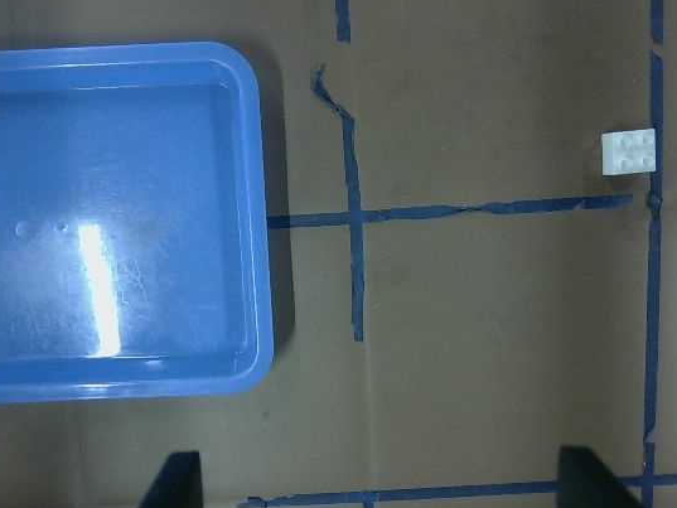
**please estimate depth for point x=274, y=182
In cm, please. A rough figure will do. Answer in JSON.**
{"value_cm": 46}

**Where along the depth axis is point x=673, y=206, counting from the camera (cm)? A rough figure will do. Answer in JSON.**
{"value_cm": 46}

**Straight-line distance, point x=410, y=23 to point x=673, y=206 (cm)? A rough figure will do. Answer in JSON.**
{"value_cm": 25}

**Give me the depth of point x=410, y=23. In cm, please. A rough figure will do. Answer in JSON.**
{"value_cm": 44}

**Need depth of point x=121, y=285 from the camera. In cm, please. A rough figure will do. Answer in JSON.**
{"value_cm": 47}

